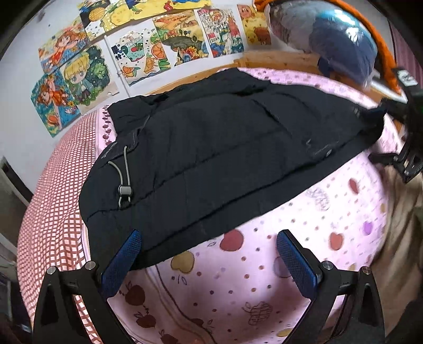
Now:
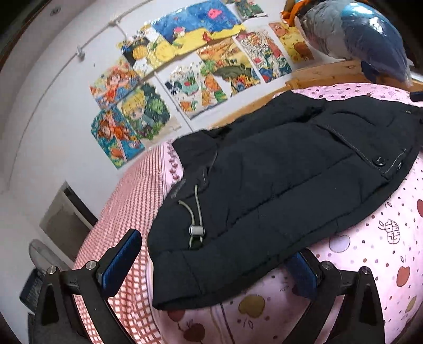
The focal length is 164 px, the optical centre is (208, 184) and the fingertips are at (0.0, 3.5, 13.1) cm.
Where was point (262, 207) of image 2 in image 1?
[187, 172]
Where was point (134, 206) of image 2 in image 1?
[68, 174]
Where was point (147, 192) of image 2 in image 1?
[80, 158]
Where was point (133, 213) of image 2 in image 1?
[67, 181]
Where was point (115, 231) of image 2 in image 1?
[51, 202]
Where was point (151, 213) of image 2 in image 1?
[84, 179]
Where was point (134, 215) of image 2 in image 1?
[67, 183]
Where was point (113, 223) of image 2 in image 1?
[48, 194]
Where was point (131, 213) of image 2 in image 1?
[65, 181]
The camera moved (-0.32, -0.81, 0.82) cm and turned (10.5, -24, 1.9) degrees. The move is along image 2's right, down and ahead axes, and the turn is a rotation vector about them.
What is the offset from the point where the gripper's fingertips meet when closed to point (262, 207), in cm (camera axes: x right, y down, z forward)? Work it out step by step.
Same point in image 1: (187, 172)
Lens distortion: too large to triangulate
Depth by eye ≈ 11.2 cm
Right of the camera ≈ 3.9 cm
Down from the camera ≈ 1.7 cm
Offset = (right, down, depth) − fingertips = (3.9, 1.7, 11.2) − (0.0, 3.5, 13.1) = (3.9, -1.8, -1.9) cm
If I closed now, would that point be between the fingertips? no
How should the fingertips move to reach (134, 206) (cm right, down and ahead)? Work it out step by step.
Same point in image 1: (68, 174)
Lens distortion: too large to triangulate
Depth by eye ≈ 31.7 cm
Right of the camera ≈ -15.6 cm
Down from the camera ≈ 4.7 cm
Offset = (right, down, depth) − fingertips = (-15.6, 4.7, 31.7) − (0.0, 3.5, 13.1) = (-15.6, 1.2, 18.6) cm
If I closed now, would that point be between the fingertips? no
